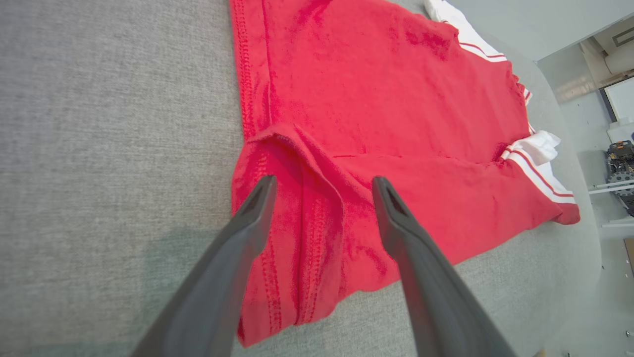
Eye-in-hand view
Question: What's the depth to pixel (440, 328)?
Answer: Estimated at 54 mm.

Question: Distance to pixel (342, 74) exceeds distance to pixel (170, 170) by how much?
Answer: by 64 mm

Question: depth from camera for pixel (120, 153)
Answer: Close to 109 mm.

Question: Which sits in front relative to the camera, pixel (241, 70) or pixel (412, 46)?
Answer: Pixel (241, 70) sits closer.

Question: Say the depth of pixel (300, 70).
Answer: Roughly 164 mm.

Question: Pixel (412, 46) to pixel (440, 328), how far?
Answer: Approximately 244 mm.

